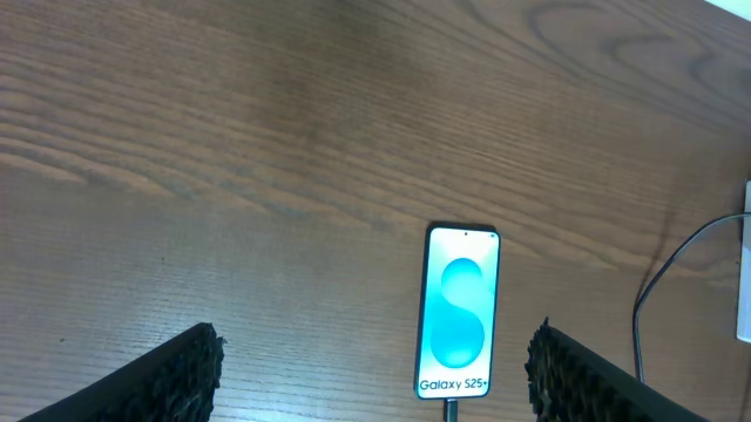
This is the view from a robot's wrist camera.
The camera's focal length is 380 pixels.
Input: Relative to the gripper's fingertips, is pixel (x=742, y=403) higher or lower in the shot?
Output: lower
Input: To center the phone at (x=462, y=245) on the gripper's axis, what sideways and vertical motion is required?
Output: right: 0.078 m and down: 0.112 m
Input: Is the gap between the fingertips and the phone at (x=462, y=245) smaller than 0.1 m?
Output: no
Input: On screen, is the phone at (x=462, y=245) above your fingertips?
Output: yes
